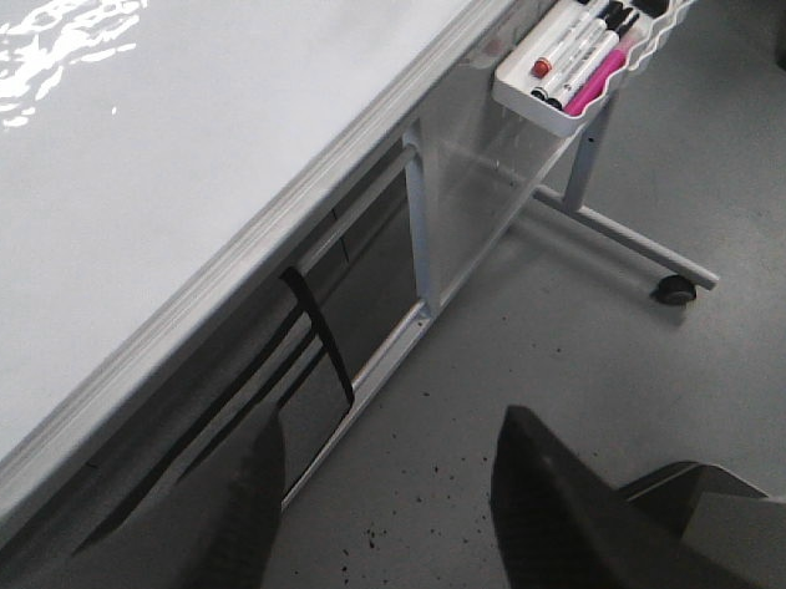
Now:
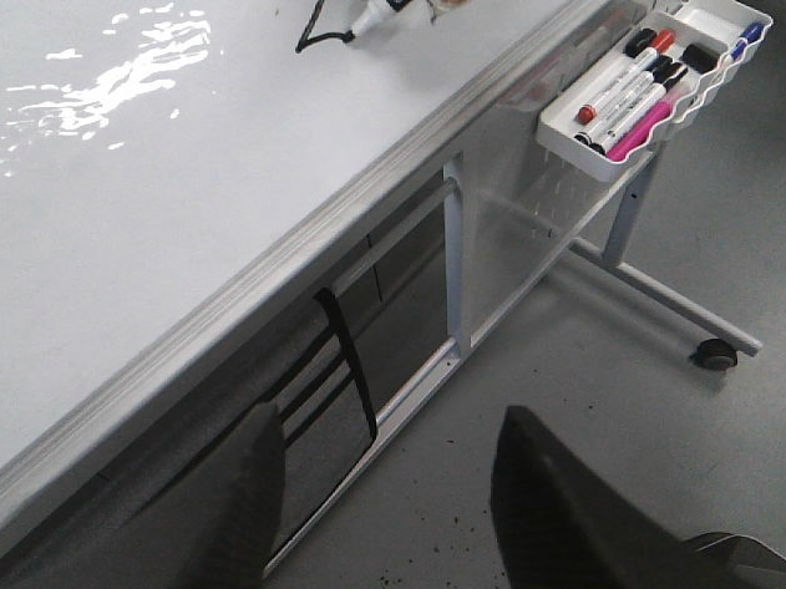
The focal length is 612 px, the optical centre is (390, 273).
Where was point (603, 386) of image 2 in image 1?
[570, 329]
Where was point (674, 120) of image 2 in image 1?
[628, 68]
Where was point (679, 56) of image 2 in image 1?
[630, 1]
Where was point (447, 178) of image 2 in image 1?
[407, 145]
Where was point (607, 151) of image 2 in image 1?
[564, 105]
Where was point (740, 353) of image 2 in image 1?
[698, 287]
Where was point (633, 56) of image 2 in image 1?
[584, 3]
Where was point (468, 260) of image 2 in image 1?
[433, 223]
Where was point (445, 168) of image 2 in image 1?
[404, 136]
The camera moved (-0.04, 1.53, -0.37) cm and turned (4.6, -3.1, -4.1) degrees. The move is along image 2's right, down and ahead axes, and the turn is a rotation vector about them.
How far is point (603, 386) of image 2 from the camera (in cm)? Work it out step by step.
Match in image 1: (570, 329)
Lens distortion: small
Corrected for the turn = (570, 329) rotated by (-4.6, 3.1, 4.1) degrees = (603, 395)
Shift in y = 395 − 386 = 9 px, too small to triangulate
Depth by eye ≈ 111.7 cm
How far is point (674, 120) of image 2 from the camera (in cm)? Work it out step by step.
Match in image 1: (628, 68)
Lens distortion: small
Corrected for the turn = (628, 68) rotated by (-4.6, 3.1, 4.1) degrees = (674, 136)
Shift in y = 136 − 120 = 16 px
Pixels from centre = 136 − 273 = -137 px
Depth = (focal length × move down − pixels from centre × move ahead) / shift = (612 × 1.53 − (-137) × (-0.37)) / 16 = (936.36 − 50.69) / 16 = 885.67 / 16 = 55.4 cm
